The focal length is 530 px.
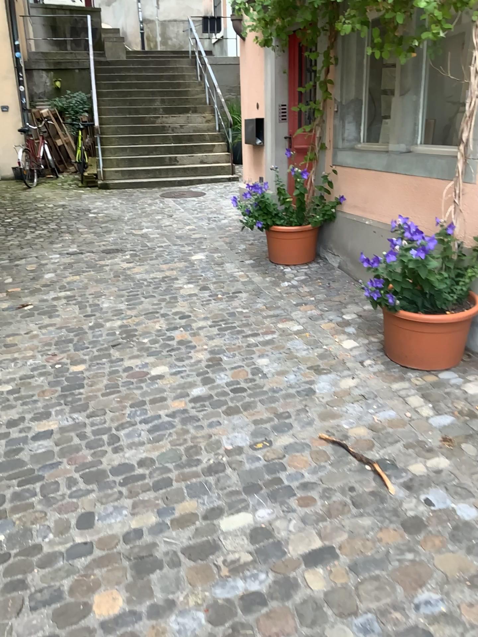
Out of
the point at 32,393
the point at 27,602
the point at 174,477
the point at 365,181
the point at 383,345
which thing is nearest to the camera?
the point at 27,602

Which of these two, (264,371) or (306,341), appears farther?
(306,341)

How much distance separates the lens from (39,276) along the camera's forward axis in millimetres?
4586

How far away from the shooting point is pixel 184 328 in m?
3.57

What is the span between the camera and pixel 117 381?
2979 millimetres

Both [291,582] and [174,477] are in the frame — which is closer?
[291,582]

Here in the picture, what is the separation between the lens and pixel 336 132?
4688 mm

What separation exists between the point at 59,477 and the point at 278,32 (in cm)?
366

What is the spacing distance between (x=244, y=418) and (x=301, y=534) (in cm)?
77

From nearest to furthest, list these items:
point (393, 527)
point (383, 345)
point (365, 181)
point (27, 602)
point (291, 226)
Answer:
1. point (27, 602)
2. point (393, 527)
3. point (383, 345)
4. point (365, 181)
5. point (291, 226)

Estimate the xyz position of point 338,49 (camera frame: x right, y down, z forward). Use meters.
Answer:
(0.84, -2.19, 4.44)

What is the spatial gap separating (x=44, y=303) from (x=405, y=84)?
3.05m

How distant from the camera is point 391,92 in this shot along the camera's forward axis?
13.7 feet

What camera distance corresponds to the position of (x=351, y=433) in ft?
8.15

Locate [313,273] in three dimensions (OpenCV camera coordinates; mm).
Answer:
(638, -319, 4473)

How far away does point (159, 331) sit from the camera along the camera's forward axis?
355 centimetres

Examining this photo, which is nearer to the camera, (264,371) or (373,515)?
(373,515)

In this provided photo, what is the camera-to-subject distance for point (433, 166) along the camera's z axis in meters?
3.36

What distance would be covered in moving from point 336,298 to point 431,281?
129 cm

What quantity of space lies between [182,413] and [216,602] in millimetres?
1082

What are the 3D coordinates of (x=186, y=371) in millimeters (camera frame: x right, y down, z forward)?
(-295, 342, 3059)

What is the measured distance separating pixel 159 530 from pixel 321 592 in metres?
0.63

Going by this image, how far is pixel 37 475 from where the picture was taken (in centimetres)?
229
